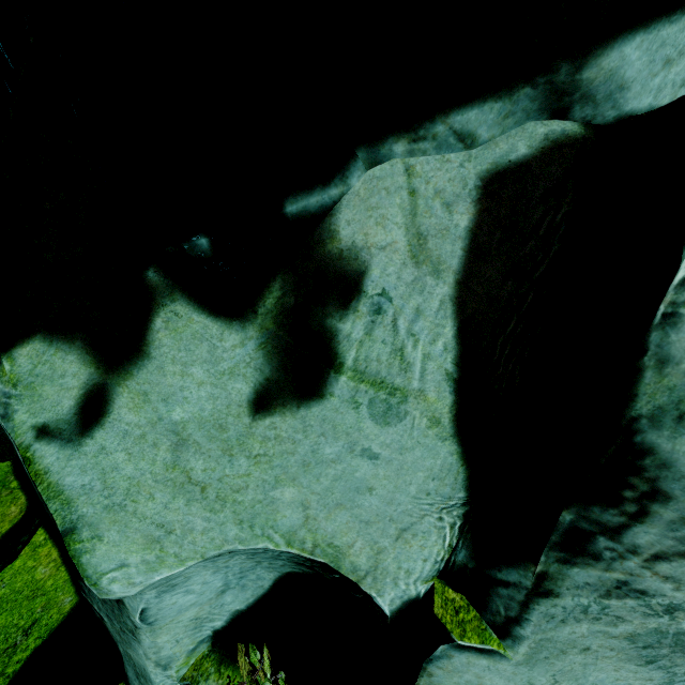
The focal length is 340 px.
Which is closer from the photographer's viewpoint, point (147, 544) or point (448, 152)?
point (448, 152)

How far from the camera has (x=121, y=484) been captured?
1368 millimetres

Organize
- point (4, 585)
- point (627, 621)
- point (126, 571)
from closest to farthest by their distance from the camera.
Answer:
point (627, 621) → point (126, 571) → point (4, 585)

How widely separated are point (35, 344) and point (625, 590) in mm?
2272

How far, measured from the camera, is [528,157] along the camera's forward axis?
3.92 ft

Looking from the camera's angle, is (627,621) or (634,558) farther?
(627,621)

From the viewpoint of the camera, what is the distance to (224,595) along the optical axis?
216 cm

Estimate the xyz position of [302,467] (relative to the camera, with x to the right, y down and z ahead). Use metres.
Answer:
(-0.16, 0.50, 1.37)

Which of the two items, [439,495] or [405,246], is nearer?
[405,246]

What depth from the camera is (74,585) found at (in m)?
3.54

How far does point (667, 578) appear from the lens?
1065mm

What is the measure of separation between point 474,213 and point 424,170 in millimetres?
240

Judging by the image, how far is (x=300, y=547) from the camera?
1.44 meters

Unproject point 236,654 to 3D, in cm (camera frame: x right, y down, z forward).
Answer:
(-75, 219, 240)

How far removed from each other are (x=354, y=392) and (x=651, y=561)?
107 centimetres

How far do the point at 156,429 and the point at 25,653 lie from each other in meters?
3.63

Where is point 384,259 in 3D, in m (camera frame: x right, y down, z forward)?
(0.16, -0.31, 1.28)

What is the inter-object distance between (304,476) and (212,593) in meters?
1.34

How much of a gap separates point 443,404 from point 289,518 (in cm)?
79

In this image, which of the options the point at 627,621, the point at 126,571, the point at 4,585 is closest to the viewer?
the point at 627,621

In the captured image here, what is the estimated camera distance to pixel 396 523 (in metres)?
1.40

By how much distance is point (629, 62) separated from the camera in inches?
39.6

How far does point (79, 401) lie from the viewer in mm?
1326
